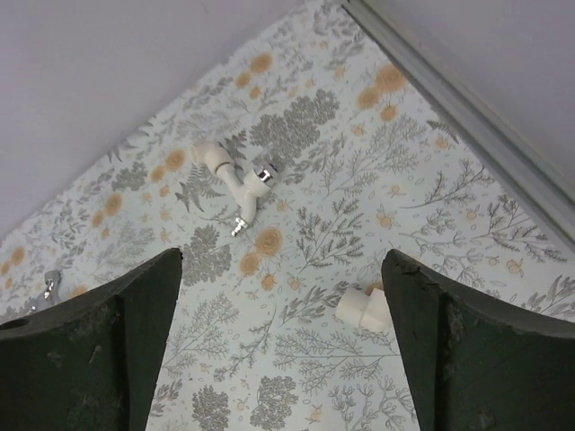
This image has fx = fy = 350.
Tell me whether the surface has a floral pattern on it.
Yes, a floral pattern.
Checking: how far is the bent white plastic faucet located at (x=233, y=180) from my camera right now, in centimeters? A rough figure will do.
Around 51 centimetres.
Of the two, the point located at (x=359, y=305) and the spot at (x=445, y=409), which one is farther back?
The point located at (x=359, y=305).
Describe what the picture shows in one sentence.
Two dark gripper fingers reach over a pale surface with a grey and tan floral pattern, where a bent white faucet-like fitting, another white piece partly hidden by a finger, and a small grey object at the left edge are lying.
Compare the depth of the spot at (x=258, y=181) and the spot at (x=568, y=135); which is closer to the camera?
The spot at (x=568, y=135).
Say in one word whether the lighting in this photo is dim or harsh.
Dim
need distance the point located at (x=359, y=305) to the bent white plastic faucet located at (x=233, y=180)
In centimeters, please. A rough figure will do.
Around 25 centimetres.
